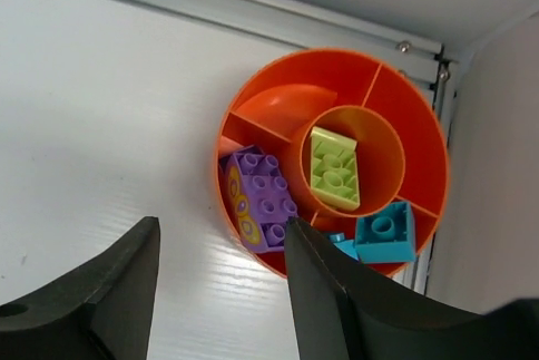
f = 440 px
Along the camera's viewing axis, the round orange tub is 331 millimetres out.
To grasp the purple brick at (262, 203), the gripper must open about 34 millimetres.
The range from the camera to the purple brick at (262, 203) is 244 millimetres.
